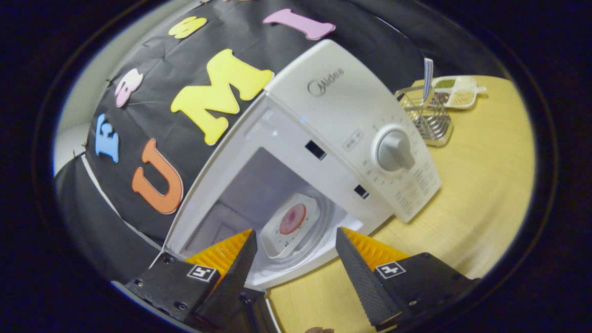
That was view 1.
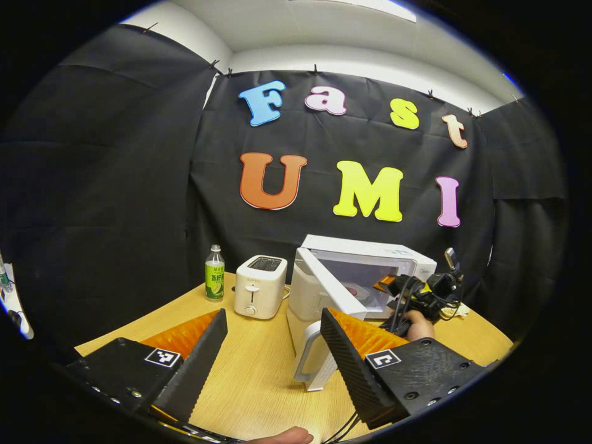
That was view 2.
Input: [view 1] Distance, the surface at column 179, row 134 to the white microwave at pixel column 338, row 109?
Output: It comes to 57.2 centimeters.
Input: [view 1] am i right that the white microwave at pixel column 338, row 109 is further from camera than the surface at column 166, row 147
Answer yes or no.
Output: No.
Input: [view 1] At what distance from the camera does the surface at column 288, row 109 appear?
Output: That's 11.2 centimeters.
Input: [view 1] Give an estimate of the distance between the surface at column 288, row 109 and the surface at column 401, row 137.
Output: approx 10.6 centimeters
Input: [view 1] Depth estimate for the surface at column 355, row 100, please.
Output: Somewhere near 11.4 centimeters.
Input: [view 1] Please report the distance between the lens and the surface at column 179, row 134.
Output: 46.4 centimeters or so.
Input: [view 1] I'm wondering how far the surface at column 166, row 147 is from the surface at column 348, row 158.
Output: It's about 62.5 centimeters.
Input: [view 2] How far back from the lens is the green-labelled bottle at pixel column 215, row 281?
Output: Estimated at 50.4 centimeters.
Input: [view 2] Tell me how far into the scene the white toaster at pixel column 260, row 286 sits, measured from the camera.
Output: About 45.3 centimeters.
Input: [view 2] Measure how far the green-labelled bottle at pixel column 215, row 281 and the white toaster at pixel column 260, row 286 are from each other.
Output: About 15.2 centimeters.
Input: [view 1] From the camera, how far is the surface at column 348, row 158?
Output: 12.9 centimeters from the camera.
